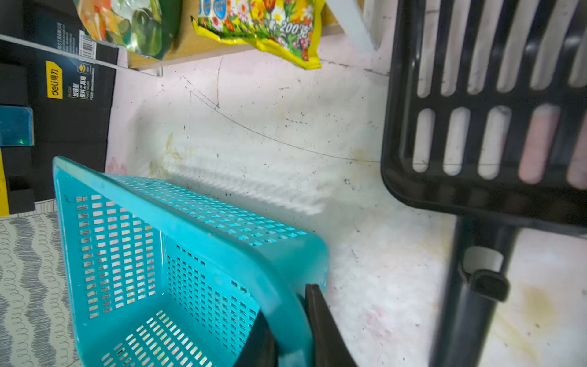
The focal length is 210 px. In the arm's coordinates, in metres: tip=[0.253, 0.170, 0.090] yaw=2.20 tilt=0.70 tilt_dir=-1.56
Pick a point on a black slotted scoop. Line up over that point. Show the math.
Black slotted scoop: at (498, 203)
Spot straight below the gripper: (349, 242)
Gap right in the image ≈ 0.078 m
Gap up in the image ≈ 0.040 m
Image right, in the arm's axes = (cos(yaw), sin(yaw)) = (cos(2.20), sin(2.20)) = (-0.589, 0.808)
Image up, in the arm's axes = (-sin(yaw), cos(yaw)) = (-0.808, -0.589)
Move = gap right × image right + gap up × image up = 0.078 × (-0.589, 0.808) + 0.040 × (-0.808, -0.589) = (-0.078, 0.039) m
Target = tip + move = (0.253, 0.170) + (-0.078, 0.039) = (0.175, 0.209) m
Distance to move = √((-0.078)² + 0.039²) = 0.087 m
Lined up already (within 0.02 m)? 0.087 ≥ 0.02, so no
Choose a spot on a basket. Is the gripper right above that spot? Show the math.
Basket: at (178, 264)
Spot straight below the gripper: (349, 242)
Gap right in the image ≈ -0.224 m
Gap up in the image ≈ -0.072 m
Image right, in the arm's axes = (cos(yaw), sin(yaw)) = (cos(2.20), sin(2.20)) = (-0.589, 0.808)
Image up, in the arm's axes = (-sin(yaw), cos(yaw)) = (-0.808, -0.589)
Move = gap right × image right + gap up × image up = -0.224 × (-0.589, 0.808) + (-0.072) × (-0.808, -0.589) = (0.190, -0.139) m
Target = tip + move = (0.253, 0.170) + (0.190, -0.139) = (0.443, 0.031) m
Distance to move = √(0.190² + (-0.139)²) = 0.235 m
Lined up (within 0.02 m)? 0.235 ≥ 0.02, so no
